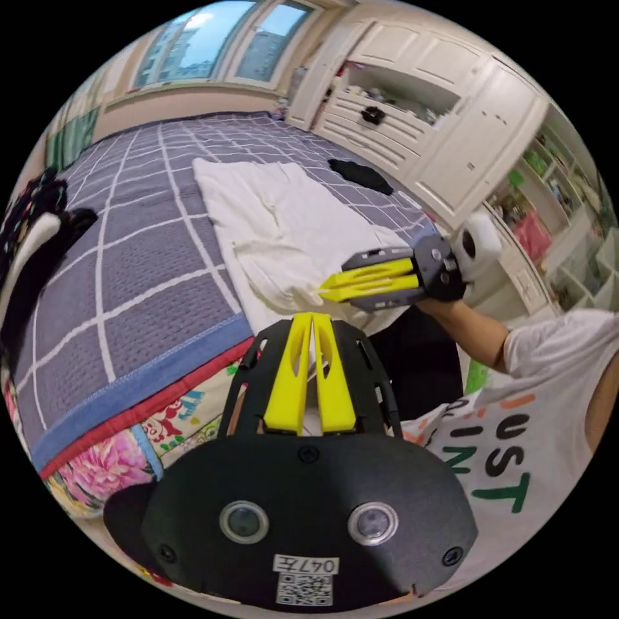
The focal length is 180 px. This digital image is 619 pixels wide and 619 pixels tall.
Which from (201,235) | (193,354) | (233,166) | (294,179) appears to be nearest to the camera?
(193,354)

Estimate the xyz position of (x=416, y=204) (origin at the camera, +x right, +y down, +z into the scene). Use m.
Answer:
(0.790, -0.825, 1.079)

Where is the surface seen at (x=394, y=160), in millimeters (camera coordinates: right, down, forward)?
(662, -1217, 1041)

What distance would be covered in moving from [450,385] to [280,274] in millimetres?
464

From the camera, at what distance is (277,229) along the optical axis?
1.296 feet

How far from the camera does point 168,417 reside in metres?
0.166

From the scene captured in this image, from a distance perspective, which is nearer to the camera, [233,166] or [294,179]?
[233,166]

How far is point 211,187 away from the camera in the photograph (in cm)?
38.4

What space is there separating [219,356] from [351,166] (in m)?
1.379

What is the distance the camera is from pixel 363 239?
54.4 cm

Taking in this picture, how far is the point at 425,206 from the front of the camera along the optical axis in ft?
3.570

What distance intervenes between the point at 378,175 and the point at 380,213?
2.080 ft

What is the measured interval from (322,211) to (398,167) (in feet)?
3.786

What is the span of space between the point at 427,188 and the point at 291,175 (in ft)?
3.549

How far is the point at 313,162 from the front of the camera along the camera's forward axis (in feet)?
2.835

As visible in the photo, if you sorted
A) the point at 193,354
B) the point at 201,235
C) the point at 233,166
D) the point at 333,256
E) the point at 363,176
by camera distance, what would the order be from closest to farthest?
the point at 193,354 < the point at 201,235 < the point at 333,256 < the point at 233,166 < the point at 363,176

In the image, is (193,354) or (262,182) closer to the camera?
(193,354)

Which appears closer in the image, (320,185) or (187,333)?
(187,333)

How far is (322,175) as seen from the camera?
0.774 metres

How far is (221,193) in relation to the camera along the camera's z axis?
0.378 meters

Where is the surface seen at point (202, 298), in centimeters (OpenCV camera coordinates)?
(-16.9, -2.5, 25.4)

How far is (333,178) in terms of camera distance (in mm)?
812

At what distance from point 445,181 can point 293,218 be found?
1.300m
